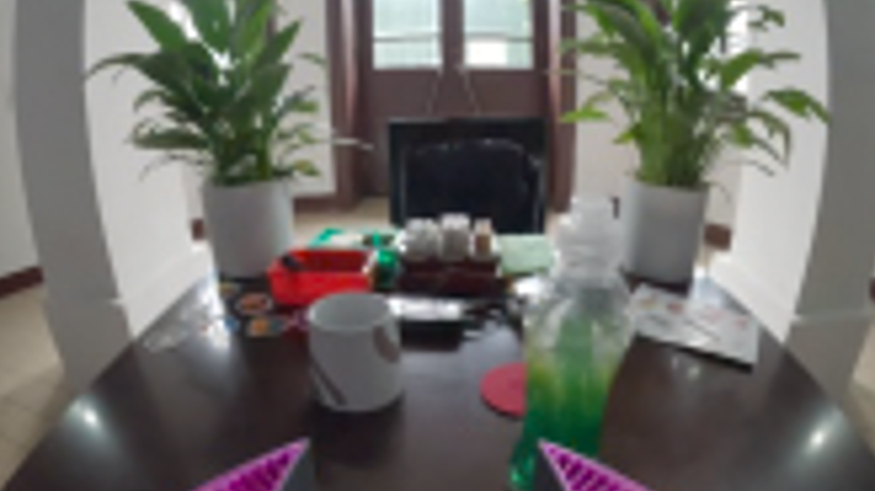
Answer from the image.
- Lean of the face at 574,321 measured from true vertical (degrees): 22 degrees
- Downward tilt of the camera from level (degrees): 20 degrees
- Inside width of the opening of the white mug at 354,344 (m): 0.08 metres
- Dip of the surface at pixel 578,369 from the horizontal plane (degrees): 87 degrees
